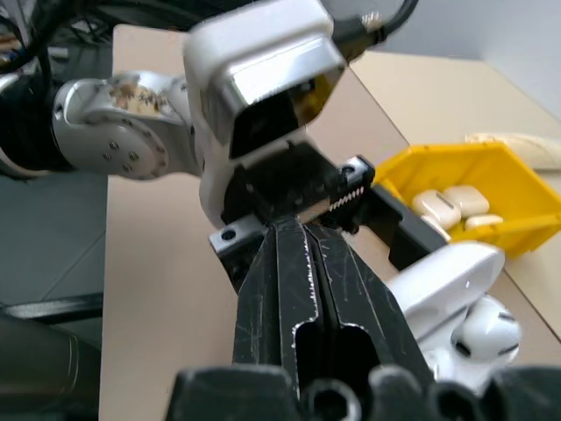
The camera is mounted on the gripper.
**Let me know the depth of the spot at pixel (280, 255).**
around 7.1 centimeters

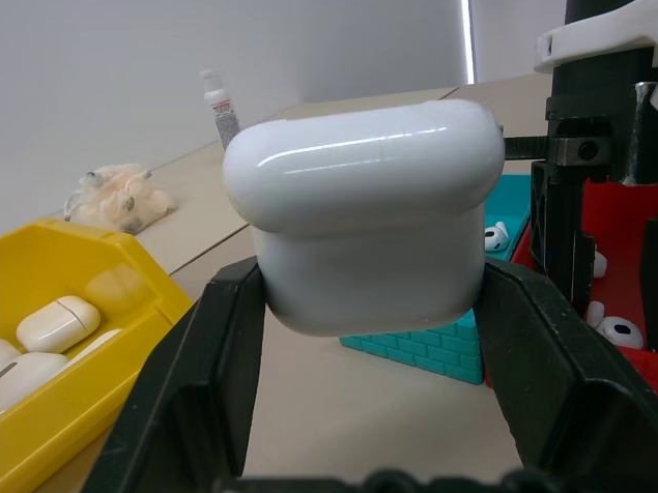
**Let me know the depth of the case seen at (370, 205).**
around 7.0 centimeters

